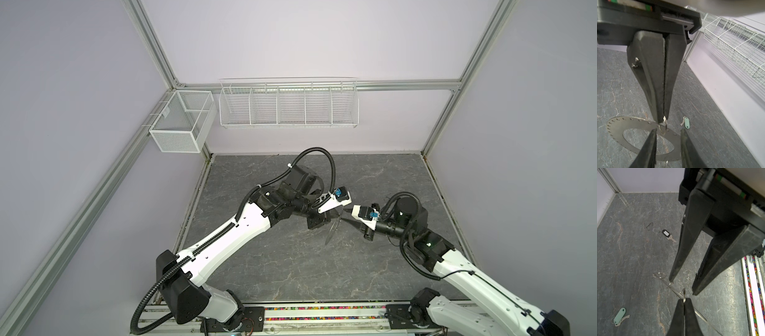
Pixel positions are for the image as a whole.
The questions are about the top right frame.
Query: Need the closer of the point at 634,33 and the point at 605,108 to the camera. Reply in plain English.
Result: Measured from the camera, the closer of the point at 634,33 and the point at 605,108 is the point at 634,33.
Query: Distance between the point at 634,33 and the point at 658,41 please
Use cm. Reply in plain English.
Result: distance from the point at 634,33 to the point at 658,41 is roughly 1.7 cm
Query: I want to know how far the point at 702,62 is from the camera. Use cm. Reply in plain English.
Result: The range from the camera to the point at 702,62 is 78.9 cm.
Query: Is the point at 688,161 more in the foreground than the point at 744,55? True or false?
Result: True
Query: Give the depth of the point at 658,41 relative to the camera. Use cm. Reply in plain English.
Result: The camera is separated from the point at 658,41 by 6.7 cm.
